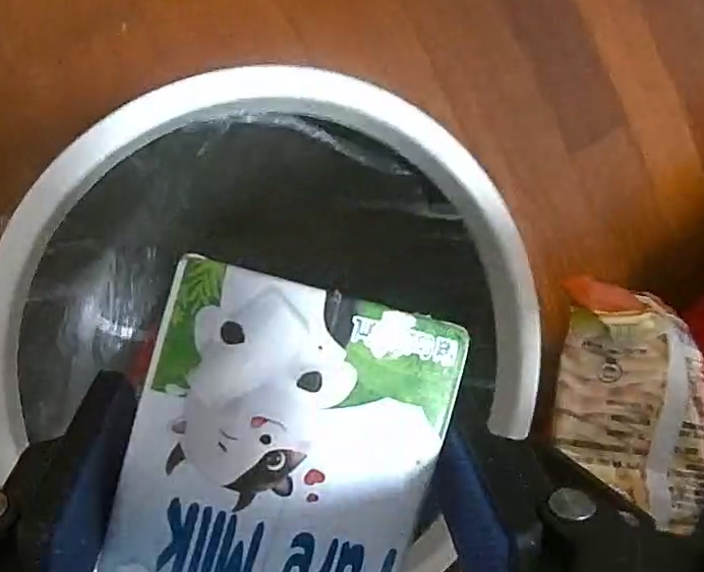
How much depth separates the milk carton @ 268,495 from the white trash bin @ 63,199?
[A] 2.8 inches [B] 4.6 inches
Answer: B
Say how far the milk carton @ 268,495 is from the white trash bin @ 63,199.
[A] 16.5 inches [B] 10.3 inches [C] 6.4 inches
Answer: C
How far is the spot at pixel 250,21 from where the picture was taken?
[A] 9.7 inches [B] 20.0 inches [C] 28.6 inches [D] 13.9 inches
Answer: B
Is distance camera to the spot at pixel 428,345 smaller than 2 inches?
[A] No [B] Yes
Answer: A
